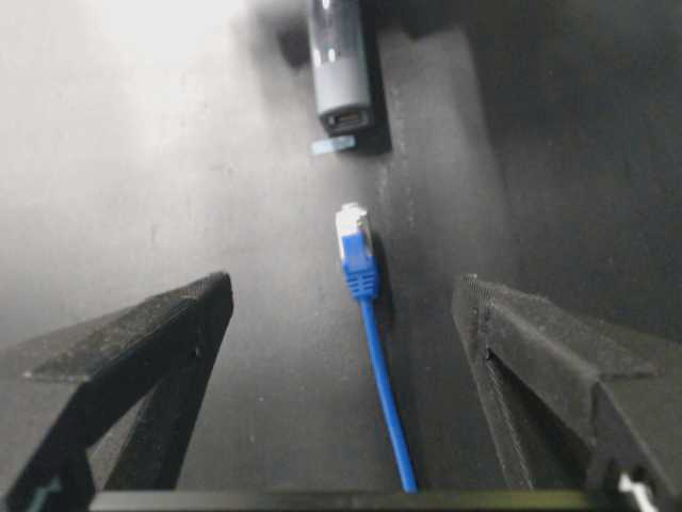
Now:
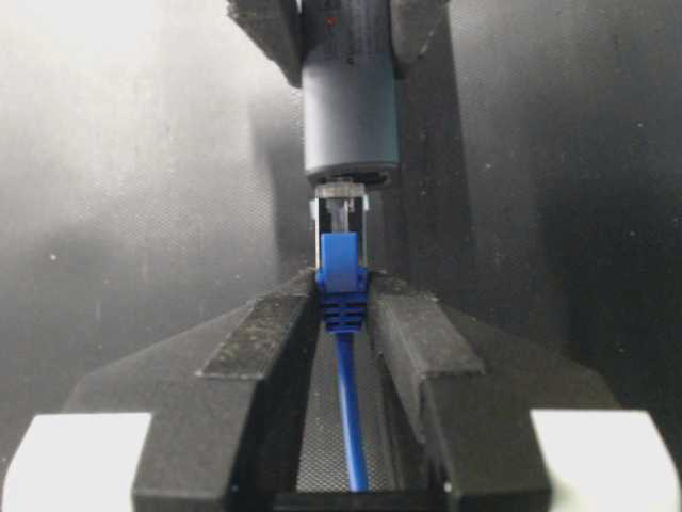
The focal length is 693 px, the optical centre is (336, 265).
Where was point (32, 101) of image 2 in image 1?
[122, 89]
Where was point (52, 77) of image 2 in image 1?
[137, 72]
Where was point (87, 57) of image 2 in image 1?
[163, 57]
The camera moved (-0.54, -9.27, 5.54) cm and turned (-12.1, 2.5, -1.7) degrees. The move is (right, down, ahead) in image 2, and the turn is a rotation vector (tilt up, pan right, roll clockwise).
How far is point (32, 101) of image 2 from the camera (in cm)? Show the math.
In image 1: (122, 89)
Lens distortion: small
Corrected for the turn = (122, 89) rotated by (12.1, -2.5, 1.7) degrees = (77, -90)
Disparity in y = -90 − 101 = -191 px
Pixels from centre = -90 − 265 = -355 px
Depth = (focal length × move down − pixels from centre × move ahead) / disparity = (693 × (-9.27) − (-355) × 5.54) / (-191) = (-6424.11 − (-1966.7)) / (-191) = -4457.41 / (-191) = 23.3 cm
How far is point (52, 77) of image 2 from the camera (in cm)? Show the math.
In image 1: (137, 72)
Lens distortion: small
Corrected for the turn = (137, 72) rotated by (12.1, -2.5, 1.7) degrees = (93, -110)
Disparity in y = -110 − 77 = -187 px
Pixels from centre = -110 − 265 = -375 px
Depth = (focal length × move down − pixels from centre × move ahead) / disparity = (693 × (-9.27) − (-375) × 5.54) / (-187) = (-6424.11 − (-2077.5)) / (-187) = -4346.61 / (-187) = 23.2 cm
